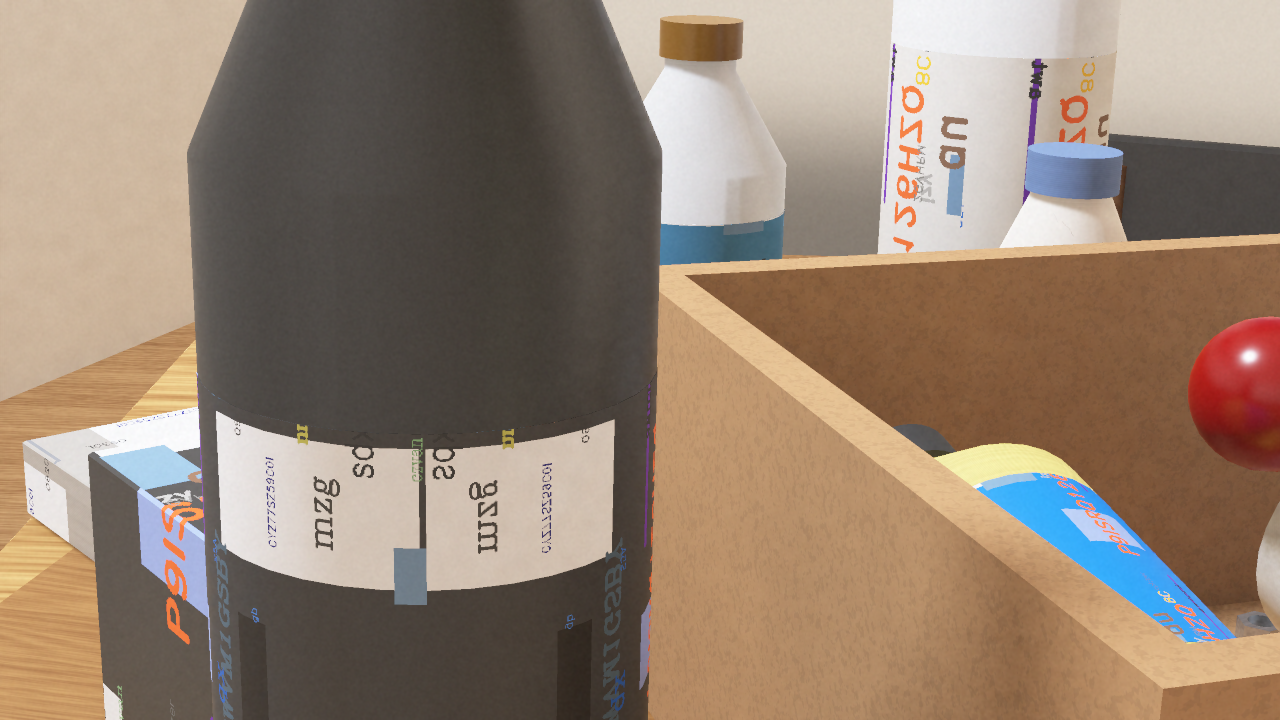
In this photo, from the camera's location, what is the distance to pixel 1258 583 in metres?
0.486

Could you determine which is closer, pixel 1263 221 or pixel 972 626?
pixel 972 626

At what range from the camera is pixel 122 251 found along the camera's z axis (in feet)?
13.117

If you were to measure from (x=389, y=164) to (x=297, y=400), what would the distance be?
39mm

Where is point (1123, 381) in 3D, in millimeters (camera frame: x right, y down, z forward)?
(144, 6, 543)

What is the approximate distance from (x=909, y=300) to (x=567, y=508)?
0.251m

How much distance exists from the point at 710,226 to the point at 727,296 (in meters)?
0.150

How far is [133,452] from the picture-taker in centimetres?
41.9

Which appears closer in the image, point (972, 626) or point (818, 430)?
point (972, 626)

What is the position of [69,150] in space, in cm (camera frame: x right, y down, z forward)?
(-118.4, -43.5, 378.8)

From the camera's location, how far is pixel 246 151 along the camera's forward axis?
0.268 metres

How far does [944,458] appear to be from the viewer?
1.364 feet

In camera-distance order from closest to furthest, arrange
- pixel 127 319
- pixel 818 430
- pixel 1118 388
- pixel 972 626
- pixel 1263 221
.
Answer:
pixel 972 626 → pixel 818 430 → pixel 1118 388 → pixel 1263 221 → pixel 127 319

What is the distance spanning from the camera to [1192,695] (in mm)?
263

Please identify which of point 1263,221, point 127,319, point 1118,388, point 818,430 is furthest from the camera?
point 127,319

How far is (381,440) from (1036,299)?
0.984 feet

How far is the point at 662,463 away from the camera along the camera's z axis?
1.576 feet

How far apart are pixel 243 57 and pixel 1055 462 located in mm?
224

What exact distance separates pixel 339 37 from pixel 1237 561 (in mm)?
404

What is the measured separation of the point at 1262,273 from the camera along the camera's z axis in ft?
1.796

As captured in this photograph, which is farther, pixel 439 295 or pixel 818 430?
pixel 818 430

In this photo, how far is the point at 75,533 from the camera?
0.604 metres

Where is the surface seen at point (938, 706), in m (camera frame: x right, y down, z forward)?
(0.054, 0.063, 0.332)
